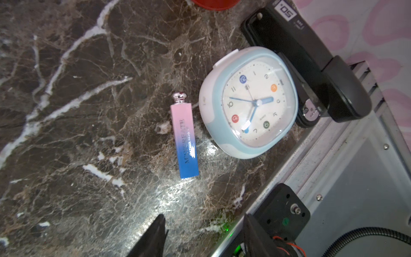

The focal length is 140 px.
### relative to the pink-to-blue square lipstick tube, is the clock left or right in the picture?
Right.

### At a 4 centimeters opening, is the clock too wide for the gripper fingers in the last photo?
Yes.

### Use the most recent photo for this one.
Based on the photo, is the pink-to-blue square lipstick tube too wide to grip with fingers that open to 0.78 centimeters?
Yes.

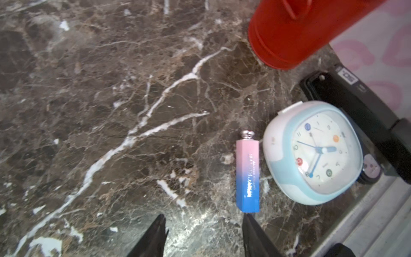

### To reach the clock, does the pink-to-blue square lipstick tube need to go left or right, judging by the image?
Right.

